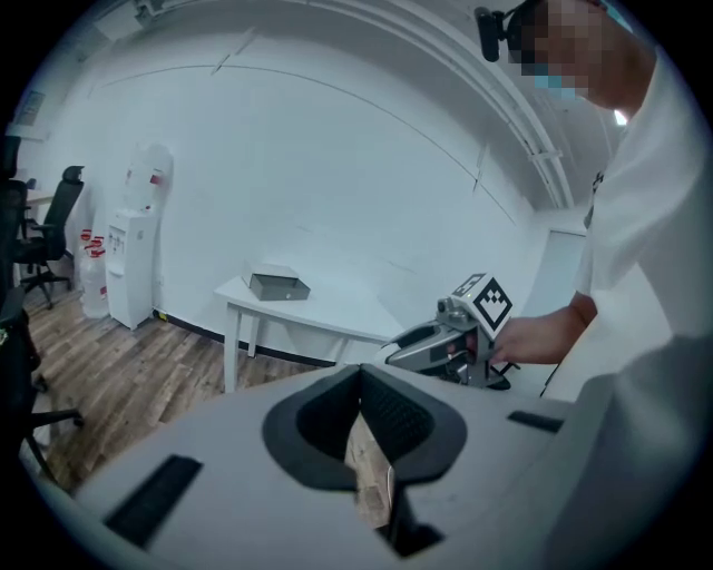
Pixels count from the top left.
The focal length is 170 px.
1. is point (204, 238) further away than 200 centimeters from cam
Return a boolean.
false
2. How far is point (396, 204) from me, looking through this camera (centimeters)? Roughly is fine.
113 centimeters from the camera.
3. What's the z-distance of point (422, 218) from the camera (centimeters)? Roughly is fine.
The camera is 120 centimeters from point (422, 218).
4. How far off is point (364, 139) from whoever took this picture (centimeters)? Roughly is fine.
96 centimeters, roughly.
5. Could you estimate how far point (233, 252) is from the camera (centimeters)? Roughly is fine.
Looks like 97 centimeters.
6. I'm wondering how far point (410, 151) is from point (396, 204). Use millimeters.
445 millimeters
